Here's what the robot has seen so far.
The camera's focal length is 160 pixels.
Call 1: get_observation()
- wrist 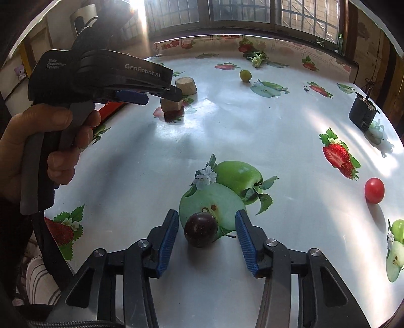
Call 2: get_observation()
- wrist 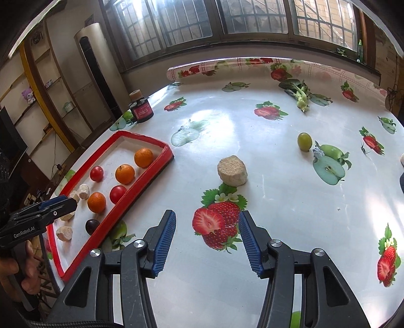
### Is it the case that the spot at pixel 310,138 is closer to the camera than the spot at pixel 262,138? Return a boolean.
True

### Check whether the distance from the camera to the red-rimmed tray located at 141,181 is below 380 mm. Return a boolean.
True

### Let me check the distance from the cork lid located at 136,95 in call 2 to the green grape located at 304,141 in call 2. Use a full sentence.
The green grape located at 304,141 in call 2 lies at a distance from the cork lid located at 136,95 in call 2 of about 402 mm.

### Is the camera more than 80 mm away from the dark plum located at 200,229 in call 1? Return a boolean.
True

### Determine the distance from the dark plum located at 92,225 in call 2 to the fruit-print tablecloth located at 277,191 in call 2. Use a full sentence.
The distance separating the dark plum located at 92,225 in call 2 and the fruit-print tablecloth located at 277,191 in call 2 is roughly 268 mm.

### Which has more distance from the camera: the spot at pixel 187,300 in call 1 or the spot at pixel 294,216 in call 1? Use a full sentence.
Comparing the spot at pixel 187,300 in call 1 and the spot at pixel 294,216 in call 1, the more distant object is the spot at pixel 294,216 in call 1.

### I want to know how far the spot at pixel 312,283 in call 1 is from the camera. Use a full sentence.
From the lens, the spot at pixel 312,283 in call 1 is about 44 mm away.

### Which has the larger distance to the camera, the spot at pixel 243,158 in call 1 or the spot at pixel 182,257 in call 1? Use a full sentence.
Comparing the spot at pixel 243,158 in call 1 with the spot at pixel 182,257 in call 1, the object at greater depth is the spot at pixel 243,158 in call 1.

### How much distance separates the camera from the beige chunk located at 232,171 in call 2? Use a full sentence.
The distance between the lens and the beige chunk located at 232,171 in call 2 is 187 mm.

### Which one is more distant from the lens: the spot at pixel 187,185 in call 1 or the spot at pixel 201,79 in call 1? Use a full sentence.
Out of the spot at pixel 187,185 in call 1 and the spot at pixel 201,79 in call 1, the one further from the camera is the spot at pixel 201,79 in call 1.

